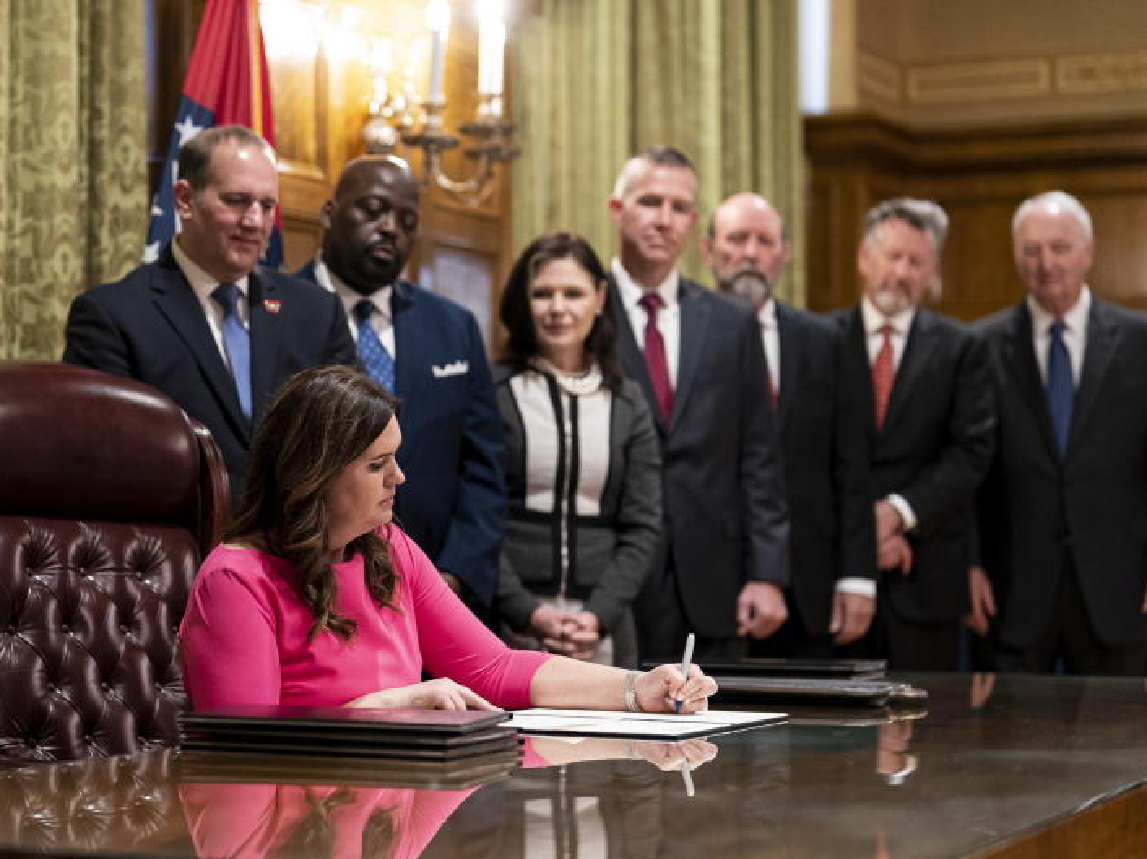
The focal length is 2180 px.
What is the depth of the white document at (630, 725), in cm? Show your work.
Edges: (509, 720), (784, 722)
True size ≈ 30.4 cm
Apparent size = sqrt((784 - 509)^2 + (722 - 720)^2) = 275 px
Depth = focal length * true size / apparent size = 2180 * 30.4 / 275 = 241.0 cm
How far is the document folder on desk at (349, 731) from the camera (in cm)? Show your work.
Edges: (179, 731), (517, 735)
True size ≈ 31.6 cm
Apparent size = sqrt((517 - 179)^2 + (735 - 731)^2) = 338 px
Depth = focal length * true size / apparent size = 2180 * 31.6 / 338 = 203.8 cm
